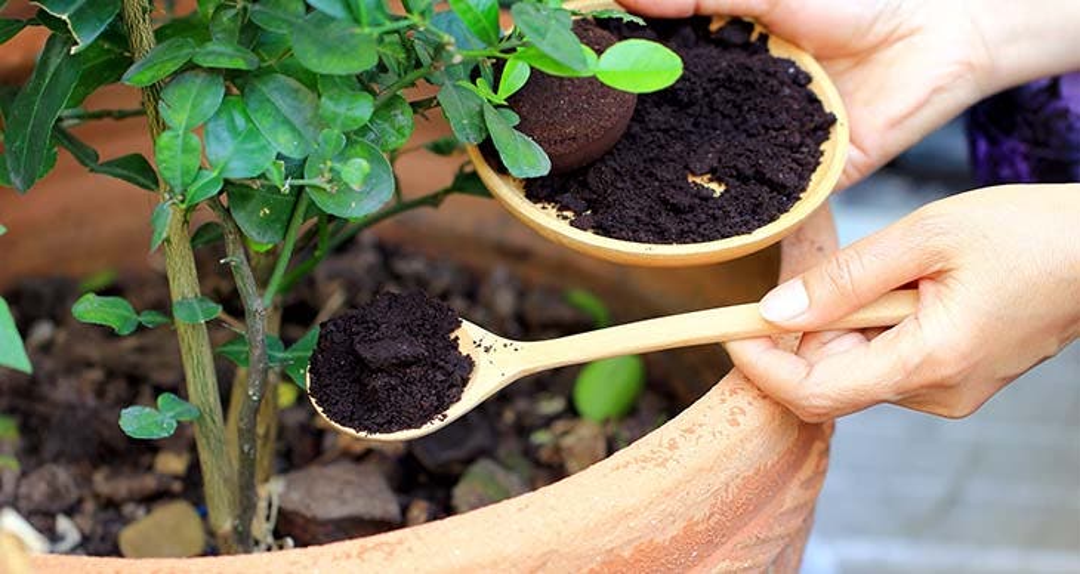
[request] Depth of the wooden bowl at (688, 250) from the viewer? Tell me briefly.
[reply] I'd say 54.9 cm.
